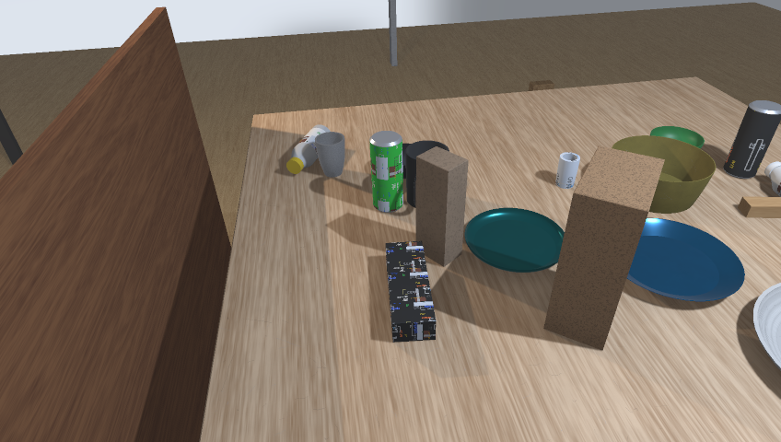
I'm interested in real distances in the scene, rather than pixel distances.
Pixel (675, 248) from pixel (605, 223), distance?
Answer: 0.320m
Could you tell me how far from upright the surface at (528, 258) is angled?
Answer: 90 deg
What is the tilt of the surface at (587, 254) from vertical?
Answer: 0 deg
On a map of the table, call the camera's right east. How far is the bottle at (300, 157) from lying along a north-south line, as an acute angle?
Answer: 17 deg
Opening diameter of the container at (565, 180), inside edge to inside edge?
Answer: 0.025m
